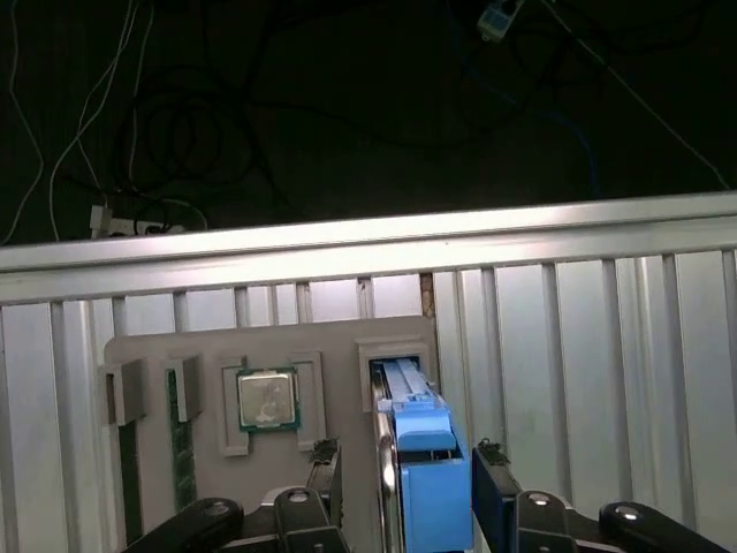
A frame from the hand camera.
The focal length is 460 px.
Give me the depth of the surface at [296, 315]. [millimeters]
288 millimeters.
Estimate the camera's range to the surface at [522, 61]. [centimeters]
110.0 centimeters.
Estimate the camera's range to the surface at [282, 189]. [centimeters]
110.9 centimeters.
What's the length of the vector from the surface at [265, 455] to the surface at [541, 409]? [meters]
0.177 meters.
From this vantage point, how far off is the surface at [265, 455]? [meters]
0.280 meters.
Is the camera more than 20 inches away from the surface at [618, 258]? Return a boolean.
False
